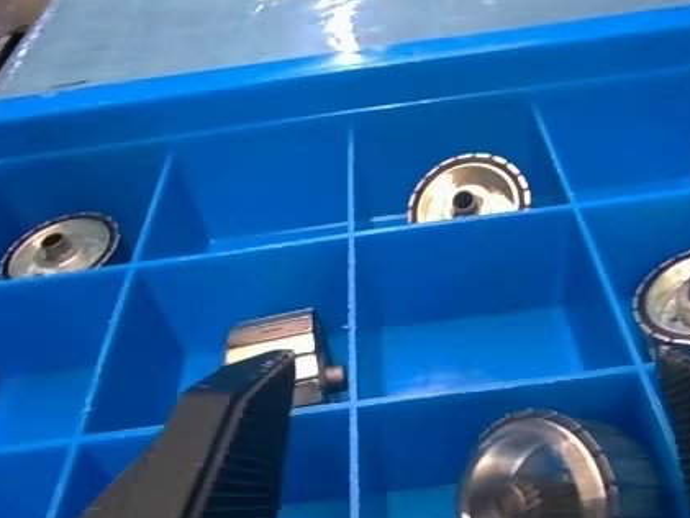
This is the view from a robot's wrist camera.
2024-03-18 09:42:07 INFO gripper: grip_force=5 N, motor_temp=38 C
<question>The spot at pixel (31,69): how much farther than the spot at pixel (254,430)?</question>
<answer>roughly 27.4 cm</answer>
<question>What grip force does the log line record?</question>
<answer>5 N</answer>
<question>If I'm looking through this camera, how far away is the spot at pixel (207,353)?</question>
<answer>roughly 16.3 cm</answer>
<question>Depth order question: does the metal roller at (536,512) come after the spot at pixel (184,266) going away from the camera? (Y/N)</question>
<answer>N</answer>
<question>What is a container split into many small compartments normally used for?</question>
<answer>Sorting and storing small parts</answer>
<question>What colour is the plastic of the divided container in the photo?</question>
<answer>Blue</answer>
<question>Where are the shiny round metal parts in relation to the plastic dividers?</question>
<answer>In the compartments between them</answer>
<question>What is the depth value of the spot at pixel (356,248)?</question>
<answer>roughly 15.7 cm</answer>
